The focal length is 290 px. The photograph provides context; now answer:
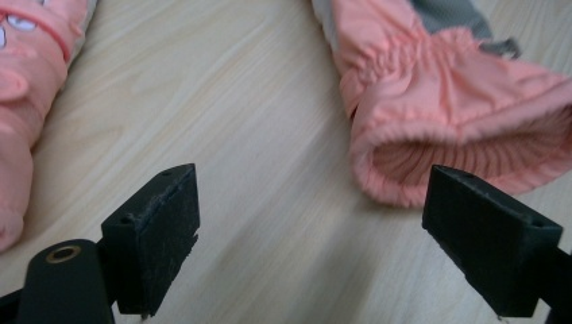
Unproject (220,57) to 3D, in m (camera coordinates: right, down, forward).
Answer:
(-0.039, -0.063, 0.176)

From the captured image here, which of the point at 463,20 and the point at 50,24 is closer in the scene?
the point at 50,24

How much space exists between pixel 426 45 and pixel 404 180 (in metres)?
0.06

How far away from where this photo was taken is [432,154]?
0.11 metres

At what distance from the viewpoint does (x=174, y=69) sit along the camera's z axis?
0.17 meters

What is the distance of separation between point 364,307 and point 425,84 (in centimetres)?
9.4

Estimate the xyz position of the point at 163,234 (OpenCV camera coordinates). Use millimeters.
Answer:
(-29, 17, 69)

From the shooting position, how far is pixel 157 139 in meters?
0.15

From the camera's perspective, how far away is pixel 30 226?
12.4 centimetres

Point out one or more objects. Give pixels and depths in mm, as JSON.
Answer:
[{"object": "coral glove", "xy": [445, 127], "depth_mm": 96}]

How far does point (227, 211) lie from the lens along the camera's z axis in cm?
13.1

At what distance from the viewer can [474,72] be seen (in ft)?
0.38

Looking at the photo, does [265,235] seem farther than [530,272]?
Yes

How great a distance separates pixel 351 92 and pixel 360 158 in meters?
0.04

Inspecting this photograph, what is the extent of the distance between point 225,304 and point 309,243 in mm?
41

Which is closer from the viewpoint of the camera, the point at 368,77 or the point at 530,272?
the point at 530,272

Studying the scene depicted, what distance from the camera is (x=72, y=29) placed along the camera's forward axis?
15.6 cm

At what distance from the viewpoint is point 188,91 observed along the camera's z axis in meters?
0.16
